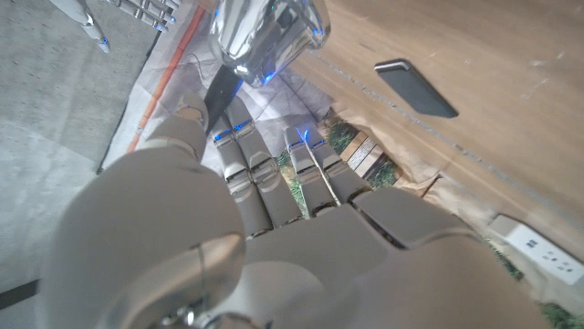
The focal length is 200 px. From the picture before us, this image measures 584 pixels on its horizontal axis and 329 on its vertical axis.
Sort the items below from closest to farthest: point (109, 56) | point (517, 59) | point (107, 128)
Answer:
point (517, 59) → point (109, 56) → point (107, 128)

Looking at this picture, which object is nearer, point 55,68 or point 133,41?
point 55,68

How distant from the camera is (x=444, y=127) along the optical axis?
1.709ft

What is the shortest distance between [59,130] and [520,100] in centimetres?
128.5

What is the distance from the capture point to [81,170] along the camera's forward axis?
916 mm

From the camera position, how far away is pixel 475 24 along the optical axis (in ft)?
0.685

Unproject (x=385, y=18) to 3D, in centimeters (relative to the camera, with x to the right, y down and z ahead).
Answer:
(15.0, -21.2, 31.3)

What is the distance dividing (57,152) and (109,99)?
0.276m

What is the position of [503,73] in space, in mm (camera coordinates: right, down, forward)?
(271, -110, 257)

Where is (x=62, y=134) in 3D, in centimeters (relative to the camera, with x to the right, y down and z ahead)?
(-86.4, -12.2, 78.6)

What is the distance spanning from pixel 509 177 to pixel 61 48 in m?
1.297

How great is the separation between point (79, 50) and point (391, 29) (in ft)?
3.083

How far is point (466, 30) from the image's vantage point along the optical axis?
225 millimetres

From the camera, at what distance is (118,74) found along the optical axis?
0.793m

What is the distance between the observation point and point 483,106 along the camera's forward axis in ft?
1.268

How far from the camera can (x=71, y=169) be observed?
88.4 centimetres

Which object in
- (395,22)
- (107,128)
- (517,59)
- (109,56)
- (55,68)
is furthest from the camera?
(107,128)

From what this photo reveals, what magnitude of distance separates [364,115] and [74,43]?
3.120 feet

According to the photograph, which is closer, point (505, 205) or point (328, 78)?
point (505, 205)

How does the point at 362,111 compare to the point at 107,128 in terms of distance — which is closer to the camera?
the point at 362,111

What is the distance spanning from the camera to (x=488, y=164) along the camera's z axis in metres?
0.488

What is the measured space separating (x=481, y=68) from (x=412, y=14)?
11.7cm

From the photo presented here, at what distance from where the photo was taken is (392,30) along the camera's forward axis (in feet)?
1.086
